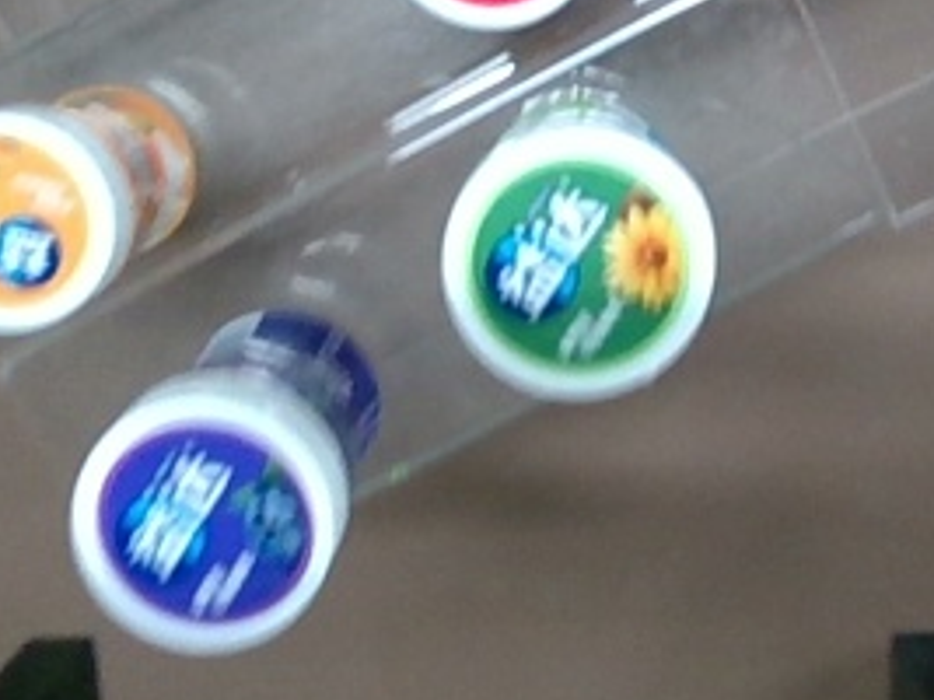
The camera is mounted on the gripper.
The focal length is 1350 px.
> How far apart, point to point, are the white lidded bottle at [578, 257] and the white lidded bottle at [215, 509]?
0.091 metres.
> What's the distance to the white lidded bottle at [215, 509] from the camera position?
0.276 metres.
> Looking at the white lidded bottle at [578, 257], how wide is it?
0.057 metres.
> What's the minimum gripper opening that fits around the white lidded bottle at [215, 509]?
0.051 metres.
